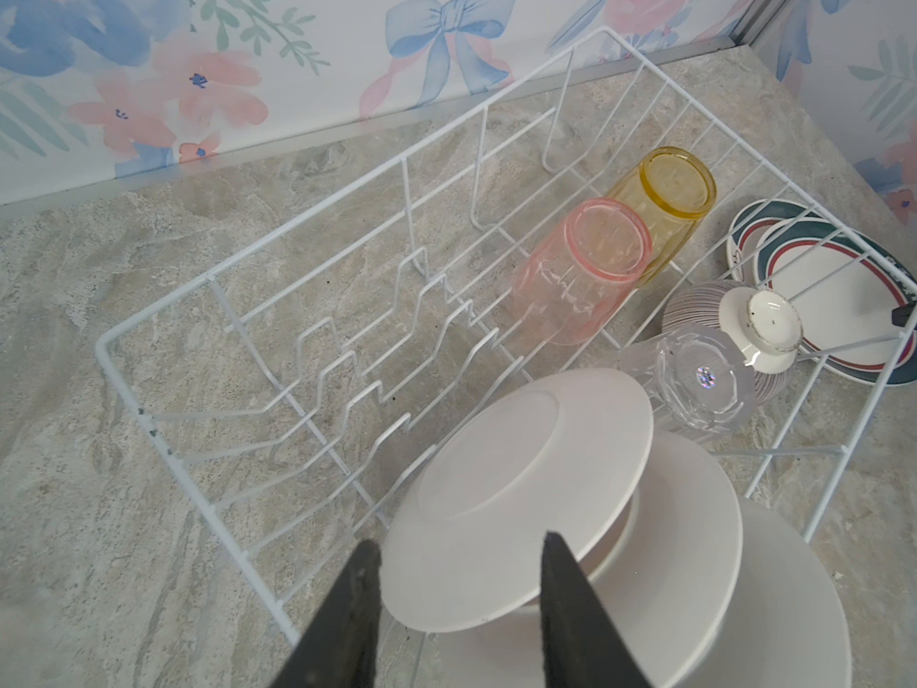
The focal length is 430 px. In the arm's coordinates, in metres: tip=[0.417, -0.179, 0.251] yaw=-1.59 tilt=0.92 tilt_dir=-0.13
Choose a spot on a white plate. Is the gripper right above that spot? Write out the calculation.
White plate: at (542, 466)
Going straight down, the gripper lands at: (411, 550)
Offset right in the image ≈ 0.056 m
Offset up in the image ≈ 0.032 m
Image right, in the arm's axes = (cos(yaw), sin(yaw)) = (cos(-1.59), sin(-1.59)) = (-0.019, -1.000)
Image up, in the arm's axes = (-sin(yaw), cos(yaw)) = (1.000, -0.019)
Move = offset right · image right + offset up · image up = 0.056 · (-0.019, -1.000) + 0.032 · (1.000, -0.019) = (0.031, -0.057) m
New position = tip + move = (0.417, -0.179) + (0.031, -0.057) = (0.448, -0.236) m
Distance to move = √(0.031² + (-0.057)²) = 0.065 m
Lined up (within 0.02 m)? 0.065 ≥ 0.02, so no
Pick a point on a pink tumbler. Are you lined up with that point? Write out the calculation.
Pink tumbler: at (575, 279)
Going straight down, the gripper lands at: (411, 550)
Offset right in the image ≈ 0.108 m
Offset up in the image ≈ 0.153 m
Image right, in the arm's axes = (cos(yaw), sin(yaw)) = (cos(-1.59), sin(-1.59)) = (-0.019, -1.000)
Image up, in the arm's axes = (-sin(yaw), cos(yaw)) = (1.000, -0.019)
Move = offset right · image right + offset up · image up = 0.108 · (-0.019, -1.000) + 0.153 · (1.000, -0.019) = (0.151, -0.111) m
New position = tip + move = (0.417, -0.179) + (0.151, -0.111) = (0.568, -0.290) m
Distance to move = √(0.151² + (-0.111)²) = 0.187 m
Lined up (within 0.02 m)? 0.187 ≥ 0.02, so no
